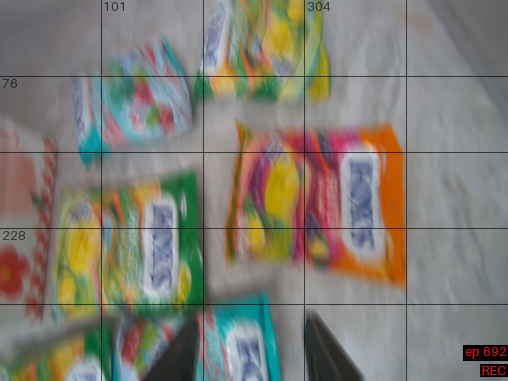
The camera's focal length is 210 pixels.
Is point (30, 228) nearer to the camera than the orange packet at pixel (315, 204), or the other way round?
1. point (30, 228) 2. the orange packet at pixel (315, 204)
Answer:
2
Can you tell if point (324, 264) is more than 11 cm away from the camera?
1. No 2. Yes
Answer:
2
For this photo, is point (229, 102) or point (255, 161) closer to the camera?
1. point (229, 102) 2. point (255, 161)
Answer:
2
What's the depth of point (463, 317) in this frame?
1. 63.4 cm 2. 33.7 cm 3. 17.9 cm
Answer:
3
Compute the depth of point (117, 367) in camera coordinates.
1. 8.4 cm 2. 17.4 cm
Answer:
2
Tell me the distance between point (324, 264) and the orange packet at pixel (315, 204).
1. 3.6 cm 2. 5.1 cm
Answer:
2
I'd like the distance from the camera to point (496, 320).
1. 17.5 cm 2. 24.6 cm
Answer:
1
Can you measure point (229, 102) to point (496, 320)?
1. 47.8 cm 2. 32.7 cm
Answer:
2
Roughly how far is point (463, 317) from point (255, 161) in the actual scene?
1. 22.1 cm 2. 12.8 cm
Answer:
1
